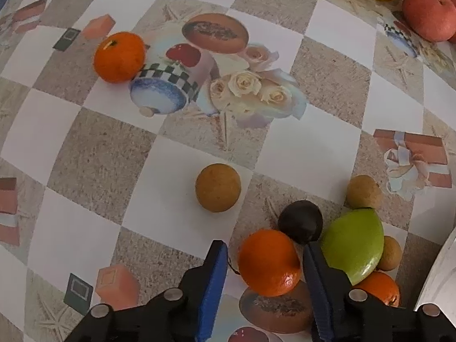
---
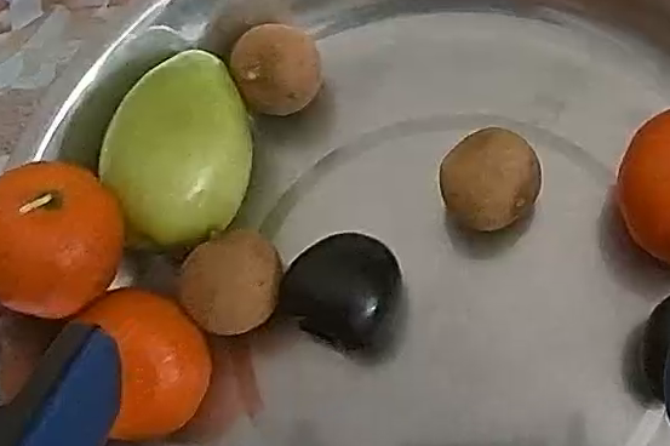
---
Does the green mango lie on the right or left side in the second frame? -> left
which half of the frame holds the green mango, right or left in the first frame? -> right
